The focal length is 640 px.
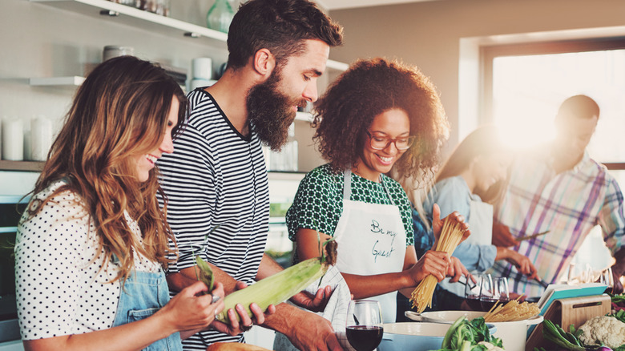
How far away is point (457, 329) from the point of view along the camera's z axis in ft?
4.09

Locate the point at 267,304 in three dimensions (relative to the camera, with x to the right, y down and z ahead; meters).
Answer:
(-0.09, 0.27, 1.31)

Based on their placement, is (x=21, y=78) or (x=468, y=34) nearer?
(x=21, y=78)

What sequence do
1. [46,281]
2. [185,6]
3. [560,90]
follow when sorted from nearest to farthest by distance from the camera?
[46,281] → [185,6] → [560,90]

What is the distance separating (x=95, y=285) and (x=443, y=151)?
352 centimetres

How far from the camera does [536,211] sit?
399 centimetres

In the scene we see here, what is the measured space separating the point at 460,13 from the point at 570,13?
71 cm

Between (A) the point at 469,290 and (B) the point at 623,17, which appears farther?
(B) the point at 623,17

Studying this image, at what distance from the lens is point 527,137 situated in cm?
447

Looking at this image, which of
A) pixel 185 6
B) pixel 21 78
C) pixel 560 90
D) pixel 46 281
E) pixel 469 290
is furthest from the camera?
pixel 560 90

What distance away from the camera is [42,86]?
9.74 ft

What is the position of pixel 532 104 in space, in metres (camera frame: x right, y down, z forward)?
(1.56, -0.50, 4.50)

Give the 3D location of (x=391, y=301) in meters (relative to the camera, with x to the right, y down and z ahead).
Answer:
(0.25, 0.40, 2.00)

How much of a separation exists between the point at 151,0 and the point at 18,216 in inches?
52.9

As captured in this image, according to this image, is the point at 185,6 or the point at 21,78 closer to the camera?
the point at 21,78

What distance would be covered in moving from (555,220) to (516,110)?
98 cm

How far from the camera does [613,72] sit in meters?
4.30

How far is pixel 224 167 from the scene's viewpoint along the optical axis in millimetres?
1572

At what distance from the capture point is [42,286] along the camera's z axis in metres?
1.06

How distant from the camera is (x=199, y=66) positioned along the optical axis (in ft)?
11.8

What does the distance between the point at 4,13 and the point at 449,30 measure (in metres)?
2.83

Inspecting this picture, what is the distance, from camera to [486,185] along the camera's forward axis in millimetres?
3051

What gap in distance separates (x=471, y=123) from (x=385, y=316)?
285 centimetres
